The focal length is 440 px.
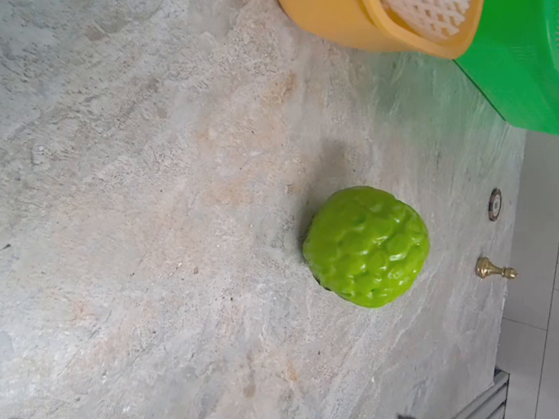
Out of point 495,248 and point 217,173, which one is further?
point 495,248

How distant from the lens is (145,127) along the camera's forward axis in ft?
0.642

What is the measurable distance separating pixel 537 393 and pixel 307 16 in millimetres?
712

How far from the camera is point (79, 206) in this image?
6.95 inches

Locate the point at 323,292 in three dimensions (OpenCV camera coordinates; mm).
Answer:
(29, 56, 332)

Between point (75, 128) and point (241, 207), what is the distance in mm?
107

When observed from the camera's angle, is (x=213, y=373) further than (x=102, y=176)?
Yes

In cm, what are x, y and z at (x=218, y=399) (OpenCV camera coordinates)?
(-3.8, 10.4, 26.1)

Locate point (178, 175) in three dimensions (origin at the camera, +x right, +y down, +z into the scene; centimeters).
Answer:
(-5.2, -1.6, 21.5)

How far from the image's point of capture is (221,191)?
0.786ft

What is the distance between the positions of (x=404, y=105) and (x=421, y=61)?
0.045m

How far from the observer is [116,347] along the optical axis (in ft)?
0.661

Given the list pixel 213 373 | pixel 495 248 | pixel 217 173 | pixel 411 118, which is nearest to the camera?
pixel 217 173

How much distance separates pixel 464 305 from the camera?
1.876 ft

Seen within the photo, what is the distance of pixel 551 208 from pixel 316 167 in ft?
1.822

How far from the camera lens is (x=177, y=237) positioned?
22.0cm

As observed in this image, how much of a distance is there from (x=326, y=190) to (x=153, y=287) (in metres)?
0.150

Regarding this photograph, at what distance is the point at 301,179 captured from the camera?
29.3 cm

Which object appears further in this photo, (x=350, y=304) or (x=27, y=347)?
(x=350, y=304)

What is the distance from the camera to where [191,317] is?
0.236 metres

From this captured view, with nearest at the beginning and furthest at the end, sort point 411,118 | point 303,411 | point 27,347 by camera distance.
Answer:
point 27,347
point 303,411
point 411,118

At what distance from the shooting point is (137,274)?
0.671 feet

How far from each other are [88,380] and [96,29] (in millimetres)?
144
